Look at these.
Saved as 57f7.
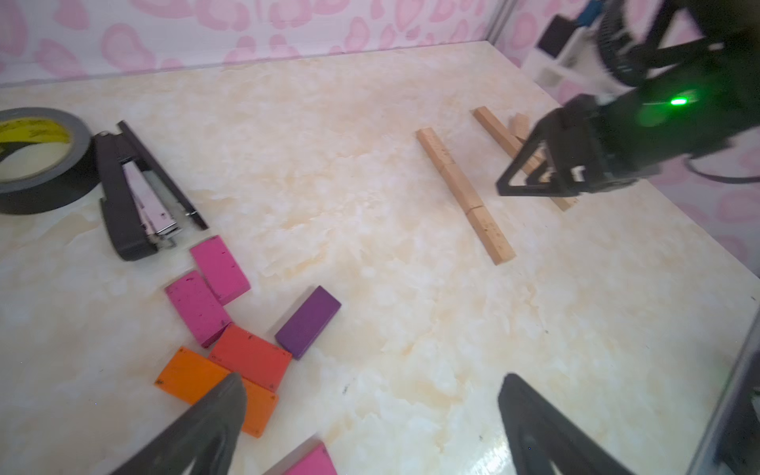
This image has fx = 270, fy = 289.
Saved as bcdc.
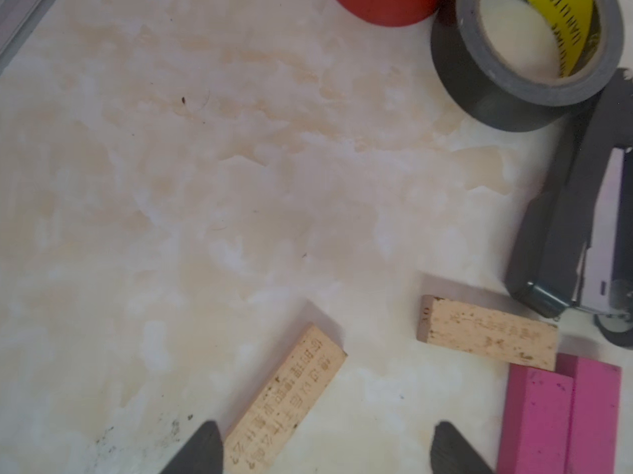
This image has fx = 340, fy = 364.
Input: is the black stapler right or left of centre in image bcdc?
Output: Right
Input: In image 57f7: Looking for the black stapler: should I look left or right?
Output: Left
